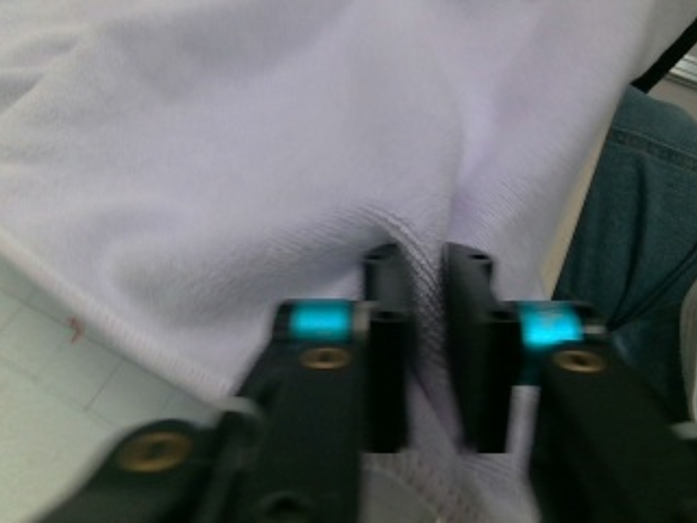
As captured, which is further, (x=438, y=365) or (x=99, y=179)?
(x=99, y=179)

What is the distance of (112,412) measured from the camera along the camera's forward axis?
0.165 m

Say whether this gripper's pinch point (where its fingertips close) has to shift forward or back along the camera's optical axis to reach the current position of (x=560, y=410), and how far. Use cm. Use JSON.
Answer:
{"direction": "back", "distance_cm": 5.0}

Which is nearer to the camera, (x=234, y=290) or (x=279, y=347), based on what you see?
(x=279, y=347)

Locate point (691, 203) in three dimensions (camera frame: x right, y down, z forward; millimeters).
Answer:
(226, -38, 296)

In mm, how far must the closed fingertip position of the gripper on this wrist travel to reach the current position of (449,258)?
14

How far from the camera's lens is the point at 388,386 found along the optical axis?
0.268ft

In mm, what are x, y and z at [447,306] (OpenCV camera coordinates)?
(21, 9, 99)

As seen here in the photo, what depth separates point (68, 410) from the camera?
0.166m

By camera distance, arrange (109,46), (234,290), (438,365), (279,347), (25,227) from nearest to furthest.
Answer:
1. (279,347)
2. (438,365)
3. (234,290)
4. (25,227)
5. (109,46)

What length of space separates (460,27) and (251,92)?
83 mm

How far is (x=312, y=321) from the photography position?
8.1cm

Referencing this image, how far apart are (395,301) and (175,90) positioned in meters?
0.141

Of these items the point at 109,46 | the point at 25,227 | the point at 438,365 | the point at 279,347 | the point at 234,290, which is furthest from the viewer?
the point at 109,46

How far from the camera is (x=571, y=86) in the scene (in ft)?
0.516

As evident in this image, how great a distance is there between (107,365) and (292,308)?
0.396 ft

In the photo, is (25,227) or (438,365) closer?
(438,365)

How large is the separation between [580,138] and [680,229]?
20.6 centimetres

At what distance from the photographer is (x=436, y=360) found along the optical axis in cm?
10.1

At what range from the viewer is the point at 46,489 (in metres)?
0.155

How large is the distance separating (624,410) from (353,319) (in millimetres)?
42

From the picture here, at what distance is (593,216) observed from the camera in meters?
0.310

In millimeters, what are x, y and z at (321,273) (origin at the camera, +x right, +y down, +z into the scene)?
(-7, 3, 129)

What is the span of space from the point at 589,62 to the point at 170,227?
0.152m

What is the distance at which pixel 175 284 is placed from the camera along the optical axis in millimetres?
135

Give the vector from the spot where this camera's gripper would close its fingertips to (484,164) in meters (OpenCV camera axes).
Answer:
(0.026, -0.037, 0.036)

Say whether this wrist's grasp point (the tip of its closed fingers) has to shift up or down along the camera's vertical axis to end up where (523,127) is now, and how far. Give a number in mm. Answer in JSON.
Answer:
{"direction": "up", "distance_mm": 51}
